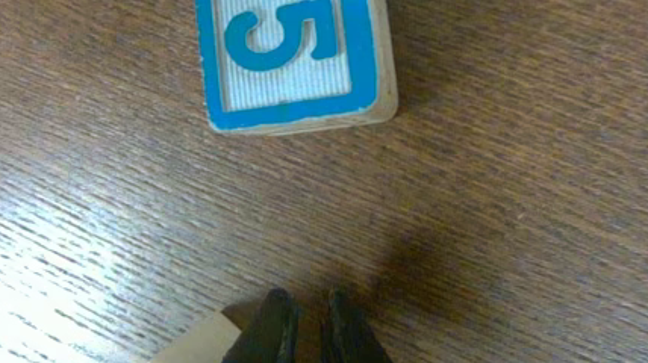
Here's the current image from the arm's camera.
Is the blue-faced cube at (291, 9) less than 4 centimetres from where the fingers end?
no

